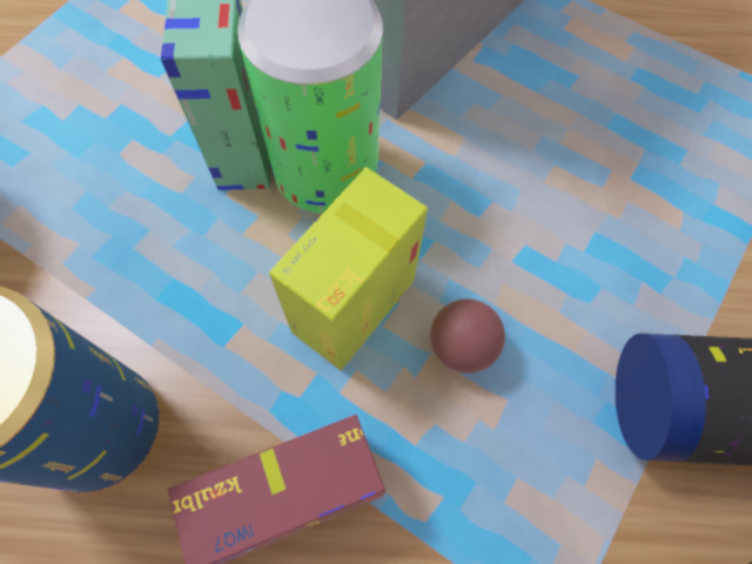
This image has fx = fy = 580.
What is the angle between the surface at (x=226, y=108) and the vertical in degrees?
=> around 0°
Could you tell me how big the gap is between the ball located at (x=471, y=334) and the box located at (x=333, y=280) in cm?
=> around 2.5 cm
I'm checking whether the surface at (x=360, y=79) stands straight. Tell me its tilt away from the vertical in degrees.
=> around 0°
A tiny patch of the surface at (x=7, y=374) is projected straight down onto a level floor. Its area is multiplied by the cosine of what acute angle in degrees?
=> around 0°
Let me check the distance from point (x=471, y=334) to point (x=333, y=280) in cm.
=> around 8.3 cm
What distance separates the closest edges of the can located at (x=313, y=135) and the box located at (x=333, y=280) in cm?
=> around 2.7 cm
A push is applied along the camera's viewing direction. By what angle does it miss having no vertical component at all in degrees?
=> around 67°
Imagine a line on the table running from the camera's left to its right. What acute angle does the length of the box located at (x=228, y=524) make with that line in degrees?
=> around 22°
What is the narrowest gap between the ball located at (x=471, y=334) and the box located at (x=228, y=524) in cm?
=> around 5.5 cm
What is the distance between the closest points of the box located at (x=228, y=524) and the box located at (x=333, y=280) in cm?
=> around 3.4 cm
